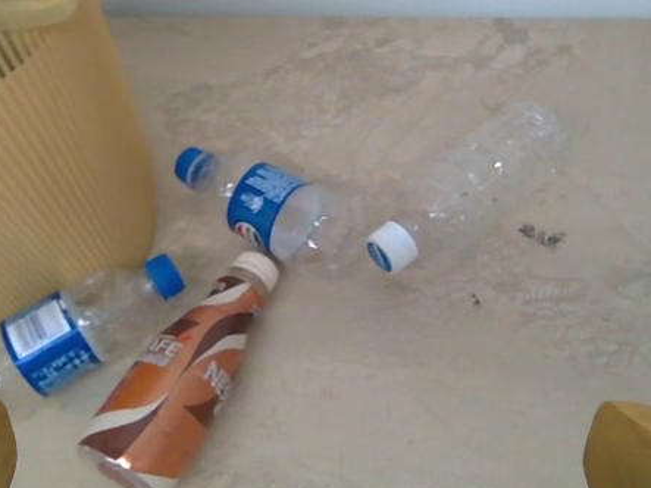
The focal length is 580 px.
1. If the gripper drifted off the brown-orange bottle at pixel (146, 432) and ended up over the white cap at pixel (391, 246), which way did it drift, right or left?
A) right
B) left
A
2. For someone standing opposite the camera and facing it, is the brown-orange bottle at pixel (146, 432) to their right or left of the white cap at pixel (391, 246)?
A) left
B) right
B
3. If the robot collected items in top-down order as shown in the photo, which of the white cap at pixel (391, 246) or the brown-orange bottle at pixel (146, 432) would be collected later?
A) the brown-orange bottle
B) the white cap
A
